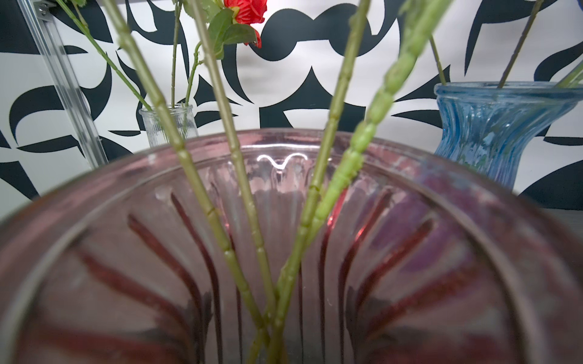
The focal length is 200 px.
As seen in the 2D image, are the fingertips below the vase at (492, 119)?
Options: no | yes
yes
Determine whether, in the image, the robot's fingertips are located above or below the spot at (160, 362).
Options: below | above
above
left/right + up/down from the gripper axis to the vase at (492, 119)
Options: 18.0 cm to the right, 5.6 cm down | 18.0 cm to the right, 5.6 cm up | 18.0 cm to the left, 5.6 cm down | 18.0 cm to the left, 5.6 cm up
18.0 cm to the right, 5.6 cm up
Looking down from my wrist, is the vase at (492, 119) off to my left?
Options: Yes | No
No
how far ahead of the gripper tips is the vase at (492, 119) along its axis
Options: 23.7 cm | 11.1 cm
11.1 cm
